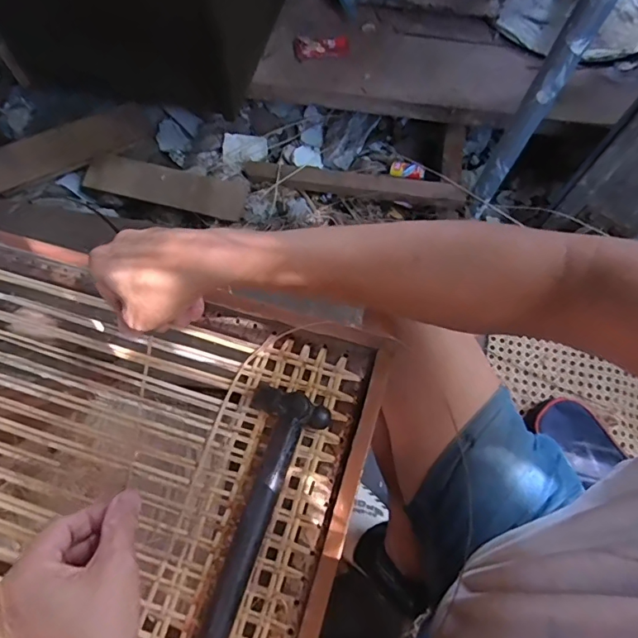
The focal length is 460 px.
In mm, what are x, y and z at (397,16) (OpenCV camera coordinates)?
(210, -815, 1241)

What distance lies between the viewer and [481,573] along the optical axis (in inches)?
14.20

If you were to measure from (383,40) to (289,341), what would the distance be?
1155mm

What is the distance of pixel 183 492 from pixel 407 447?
0.831 ft

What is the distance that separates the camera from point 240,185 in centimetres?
116.4

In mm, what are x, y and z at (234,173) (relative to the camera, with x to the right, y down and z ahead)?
(-217, -372, 1182)

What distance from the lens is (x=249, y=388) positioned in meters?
0.37

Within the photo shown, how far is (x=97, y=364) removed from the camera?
38.0 cm

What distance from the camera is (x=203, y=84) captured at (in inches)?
42.28

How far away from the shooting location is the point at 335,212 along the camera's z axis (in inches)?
44.73

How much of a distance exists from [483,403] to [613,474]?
0.516 feet

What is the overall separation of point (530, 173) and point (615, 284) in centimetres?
113.9

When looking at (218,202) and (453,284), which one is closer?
(453,284)

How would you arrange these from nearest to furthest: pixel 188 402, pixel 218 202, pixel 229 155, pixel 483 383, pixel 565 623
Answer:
pixel 565 623, pixel 188 402, pixel 483 383, pixel 218 202, pixel 229 155

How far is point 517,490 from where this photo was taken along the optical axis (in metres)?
0.46

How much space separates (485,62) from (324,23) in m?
0.43

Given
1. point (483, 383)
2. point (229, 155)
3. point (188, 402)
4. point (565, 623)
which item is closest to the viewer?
point (565, 623)

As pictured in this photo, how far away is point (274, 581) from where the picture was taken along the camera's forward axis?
32.1 centimetres

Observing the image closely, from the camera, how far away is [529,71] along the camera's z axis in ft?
3.79

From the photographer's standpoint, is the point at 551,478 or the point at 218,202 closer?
the point at 551,478

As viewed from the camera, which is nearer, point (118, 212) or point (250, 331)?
point (250, 331)

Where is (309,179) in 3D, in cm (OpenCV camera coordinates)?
(-2.3, -34.2, 113.1)

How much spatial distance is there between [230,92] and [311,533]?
3.370 feet
